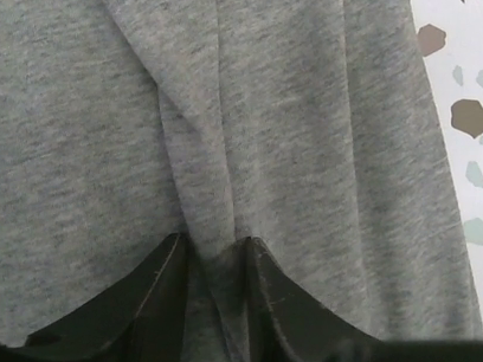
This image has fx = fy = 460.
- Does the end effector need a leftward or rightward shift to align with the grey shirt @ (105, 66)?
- Left.
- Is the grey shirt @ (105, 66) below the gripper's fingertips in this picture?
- No.
